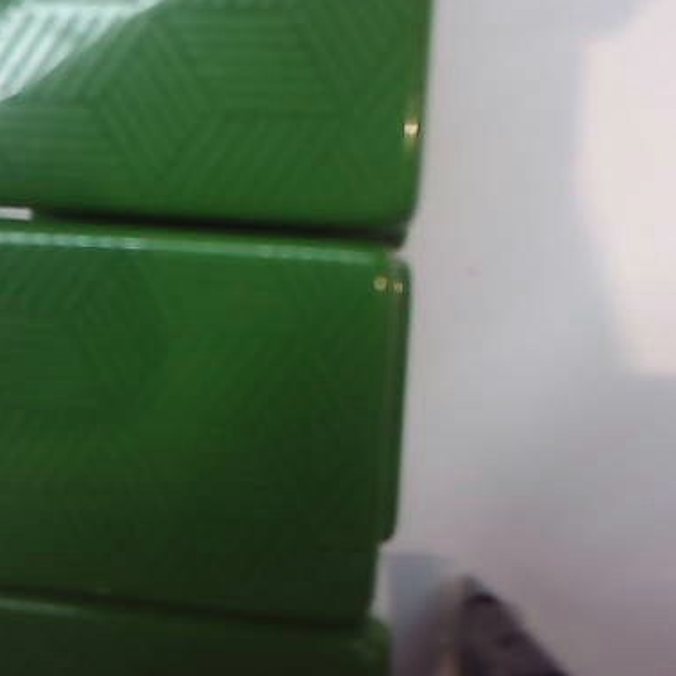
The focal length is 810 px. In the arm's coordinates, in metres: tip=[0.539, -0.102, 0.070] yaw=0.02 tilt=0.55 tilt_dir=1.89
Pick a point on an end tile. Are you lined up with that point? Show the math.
End tile: pixel (149, 662)
Where the gripper would land: (189, 608)
Offset right in the image ~ 0.003 m
Offset up in the image ~ 0.005 m (measured parallel to the ground, though from here the point appears below the landing spot)
Image right, in the arm's axes = (cos(yaw), sin(yaw)) = (cos(0.02), sin(0.02)) = (1.000, 0.020)
Image up, in the arm's axes = (-sin(yaw), cos(yaw)) = (-0.020, 1.000)
Move = offset right * image right + offset up * image up = 0.003 * (1.000, 0.020) + 0.005 * (-0.020, 1.000) = (0.003, 0.005) m
Goal = tip + move = (0.539, -0.102) + (0.003, 0.005) = (0.542, -0.097) m
Length of the move = sqrt(0.003**2 + 0.005**2) = 0.006 m
Lined up (within 0.02 m)? 0.006 < 0.02, so yes
